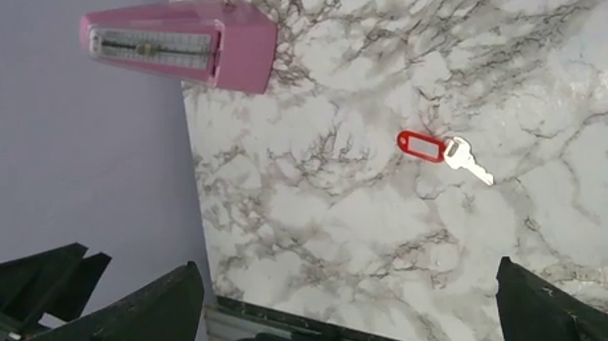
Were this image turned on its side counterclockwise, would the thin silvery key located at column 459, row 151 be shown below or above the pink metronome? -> above
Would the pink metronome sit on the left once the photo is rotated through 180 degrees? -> no
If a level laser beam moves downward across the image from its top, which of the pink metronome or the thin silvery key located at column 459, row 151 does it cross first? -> the pink metronome
